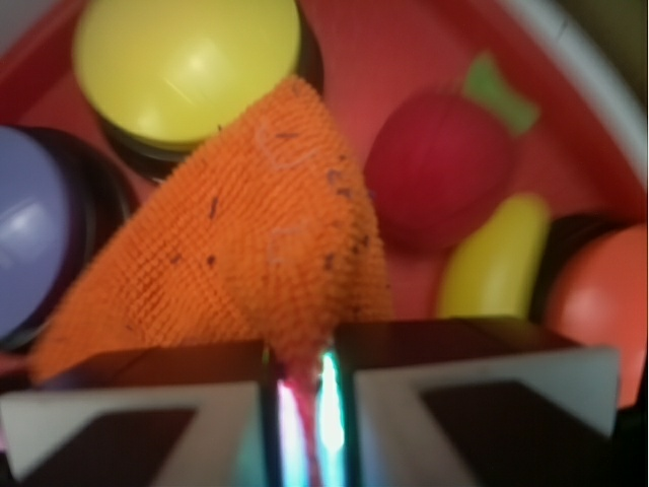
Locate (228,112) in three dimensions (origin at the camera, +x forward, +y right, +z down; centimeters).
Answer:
(9.7, -2.3, -4.0)

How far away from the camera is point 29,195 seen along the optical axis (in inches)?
3.78

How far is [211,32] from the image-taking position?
9.7 centimetres

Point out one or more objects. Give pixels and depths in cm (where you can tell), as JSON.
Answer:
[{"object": "red ball", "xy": [436, 167], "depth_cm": 9.3}, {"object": "orange cloth", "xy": [253, 254]}]

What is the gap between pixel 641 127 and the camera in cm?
13.6

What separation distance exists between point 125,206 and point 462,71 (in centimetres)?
13.7

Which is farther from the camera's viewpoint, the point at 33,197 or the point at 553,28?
the point at 553,28

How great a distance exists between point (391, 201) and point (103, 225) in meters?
0.091

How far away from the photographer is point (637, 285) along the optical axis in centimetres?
9.5

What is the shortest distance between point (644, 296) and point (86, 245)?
176mm

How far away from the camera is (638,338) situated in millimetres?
93

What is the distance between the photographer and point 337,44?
12.8 cm

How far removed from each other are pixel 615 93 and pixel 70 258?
0.230 meters

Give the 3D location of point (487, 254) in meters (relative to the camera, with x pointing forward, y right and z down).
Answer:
(0.105, 0.057, 0.002)

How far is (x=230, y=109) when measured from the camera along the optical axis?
97 millimetres

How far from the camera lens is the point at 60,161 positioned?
3.94 inches

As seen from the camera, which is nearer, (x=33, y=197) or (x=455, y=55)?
(x=33, y=197)
